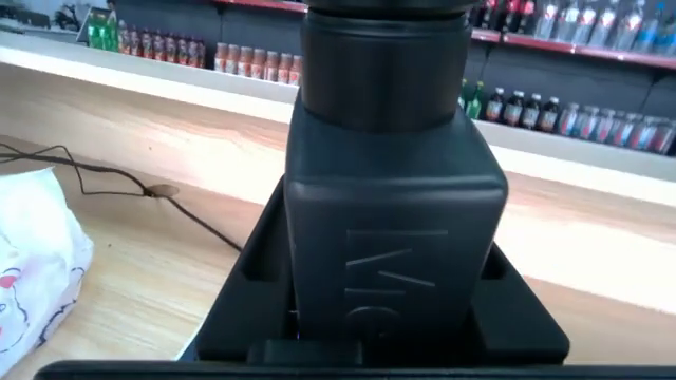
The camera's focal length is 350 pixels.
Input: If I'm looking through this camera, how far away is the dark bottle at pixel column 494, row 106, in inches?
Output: 65.7 inches.
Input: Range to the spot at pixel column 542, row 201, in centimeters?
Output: 40.9 centimeters.
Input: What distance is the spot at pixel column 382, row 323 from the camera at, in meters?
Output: 0.072 meters.
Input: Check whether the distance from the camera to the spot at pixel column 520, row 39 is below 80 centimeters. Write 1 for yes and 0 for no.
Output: 0
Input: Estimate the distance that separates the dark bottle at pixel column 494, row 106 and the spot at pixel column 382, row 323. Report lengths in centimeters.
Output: 182.4 centimeters.
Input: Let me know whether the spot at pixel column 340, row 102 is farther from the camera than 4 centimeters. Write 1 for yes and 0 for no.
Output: 1
